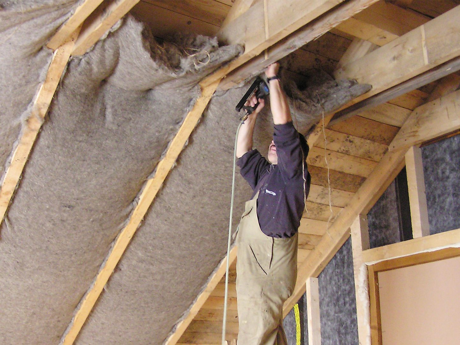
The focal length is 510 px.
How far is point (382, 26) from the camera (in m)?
2.168
